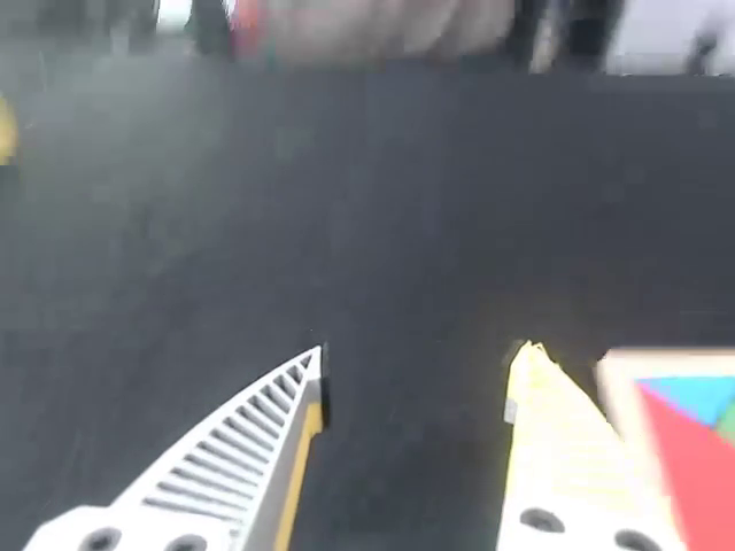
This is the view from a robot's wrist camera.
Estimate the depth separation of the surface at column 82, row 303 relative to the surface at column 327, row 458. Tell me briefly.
Roughly 6.5 cm farther from the camera.
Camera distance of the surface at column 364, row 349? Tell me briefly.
Roughly 26.1 cm from the viewpoint.
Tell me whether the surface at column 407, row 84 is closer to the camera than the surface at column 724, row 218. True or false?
False
